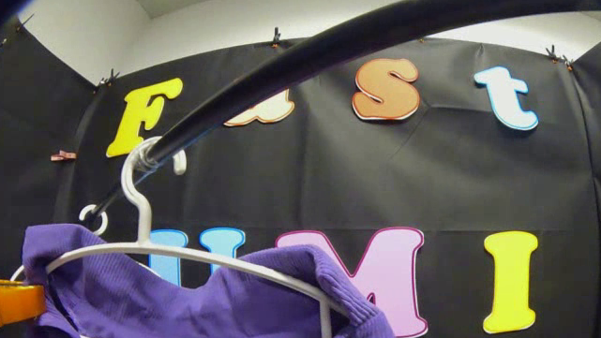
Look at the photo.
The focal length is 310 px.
Locate the rail and estimate the distance from the camera (cm). (x=436, y=18), 8 centimeters
